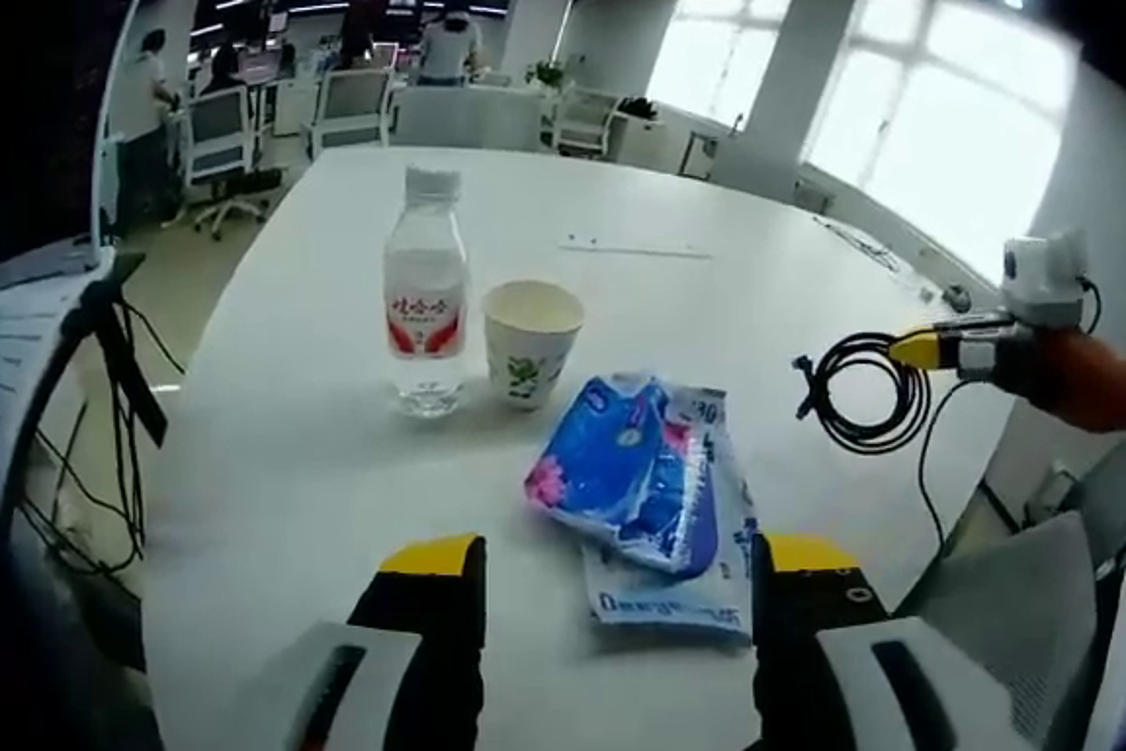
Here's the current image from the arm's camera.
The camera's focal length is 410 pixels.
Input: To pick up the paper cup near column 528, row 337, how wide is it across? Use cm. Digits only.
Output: 6.1
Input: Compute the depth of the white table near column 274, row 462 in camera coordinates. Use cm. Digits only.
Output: 19.9
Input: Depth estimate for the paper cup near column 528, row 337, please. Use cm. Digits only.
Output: 26.2
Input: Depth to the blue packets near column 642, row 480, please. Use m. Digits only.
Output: 0.246
